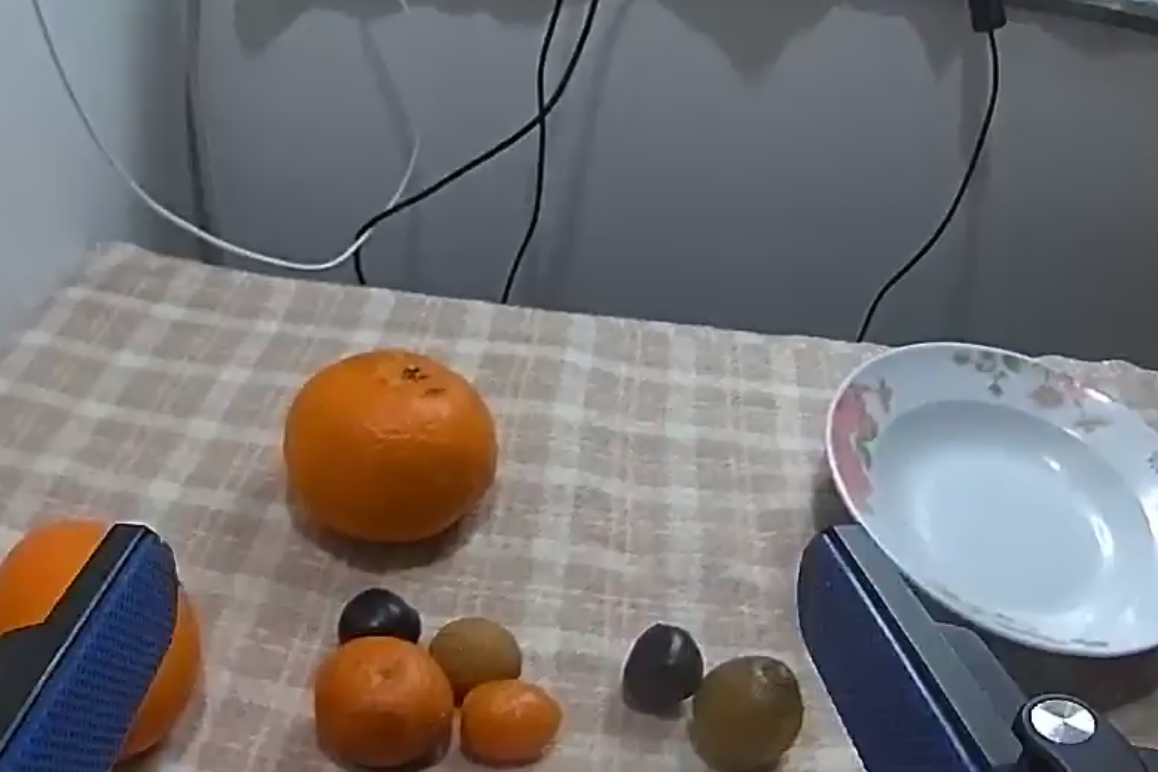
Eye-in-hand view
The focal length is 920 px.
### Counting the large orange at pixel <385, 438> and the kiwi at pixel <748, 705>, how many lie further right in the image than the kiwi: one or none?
none

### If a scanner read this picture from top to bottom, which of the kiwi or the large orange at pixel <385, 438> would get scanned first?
the large orange

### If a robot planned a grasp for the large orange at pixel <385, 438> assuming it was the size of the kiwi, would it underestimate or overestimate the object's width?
underestimate

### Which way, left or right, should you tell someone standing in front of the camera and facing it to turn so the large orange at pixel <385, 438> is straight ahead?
right

